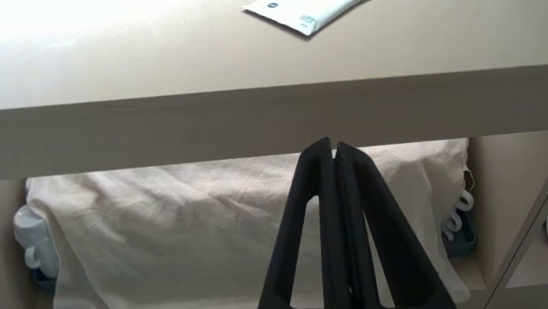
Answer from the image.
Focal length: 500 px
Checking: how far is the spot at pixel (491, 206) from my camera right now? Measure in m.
approximately 0.810 meters

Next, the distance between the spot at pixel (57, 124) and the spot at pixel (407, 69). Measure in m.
approximately 0.354 meters

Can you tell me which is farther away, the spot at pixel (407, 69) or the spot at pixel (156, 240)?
the spot at pixel (156, 240)

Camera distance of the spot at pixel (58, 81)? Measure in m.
approximately 0.513 meters

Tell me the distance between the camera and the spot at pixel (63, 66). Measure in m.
approximately 0.530 meters

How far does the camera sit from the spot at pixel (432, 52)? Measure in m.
approximately 0.518 meters

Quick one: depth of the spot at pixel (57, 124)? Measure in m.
approximately 0.502 meters

